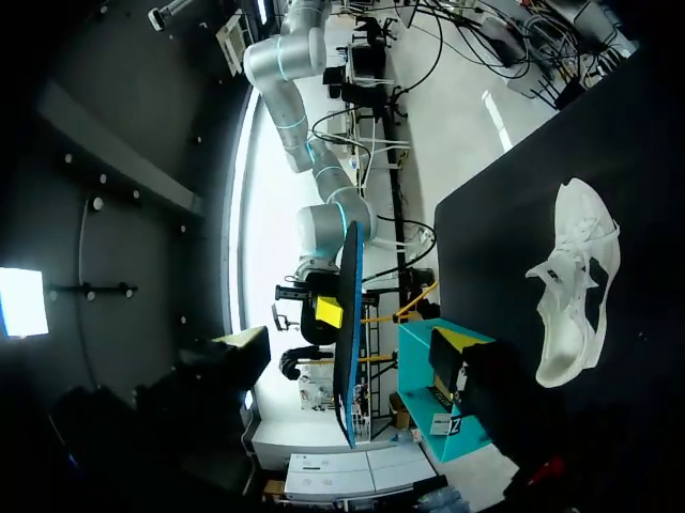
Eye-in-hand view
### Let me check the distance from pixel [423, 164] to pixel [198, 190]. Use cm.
329.3

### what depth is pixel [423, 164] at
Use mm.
2479

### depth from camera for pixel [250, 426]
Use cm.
258.5

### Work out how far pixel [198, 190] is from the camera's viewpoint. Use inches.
113.3

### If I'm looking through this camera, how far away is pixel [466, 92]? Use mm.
1356

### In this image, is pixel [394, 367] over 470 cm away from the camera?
no

